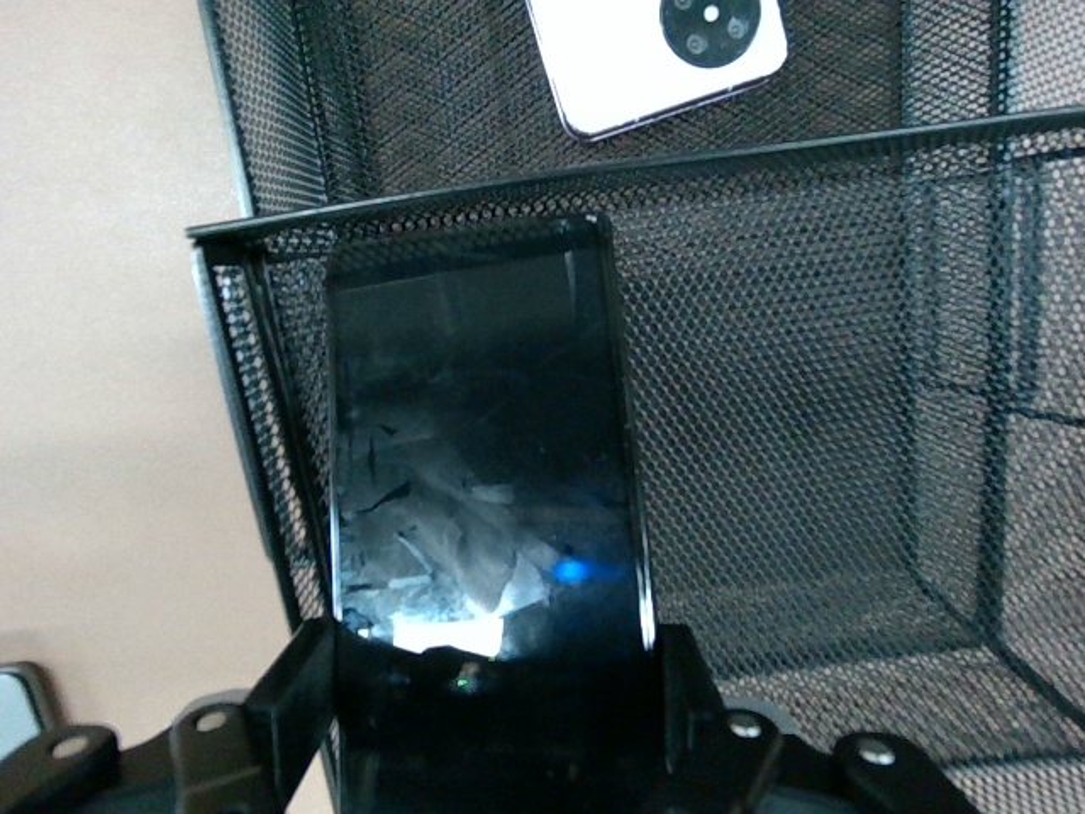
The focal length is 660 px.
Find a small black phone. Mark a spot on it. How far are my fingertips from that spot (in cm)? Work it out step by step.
Where the fingertips would meet: at (503, 648), depth: about 16.4 cm
Small black phone: at (487, 521), depth: about 15.1 cm
Forward = object depth - fingertip depth = 15.1 - 16.4 = -1.3 cm
Right of the fingertips: about -0.3 cm
Down from the fingertips: about -3.4 cm
Total distance = sqrt(forward^2 + right^2 + down^2) = sqrt((-1.3)^2 + (-0.3)^2 + (-3.4)^2) = 3.7 cm
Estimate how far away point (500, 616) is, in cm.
14.7
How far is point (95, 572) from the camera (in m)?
0.328
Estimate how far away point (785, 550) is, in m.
0.321
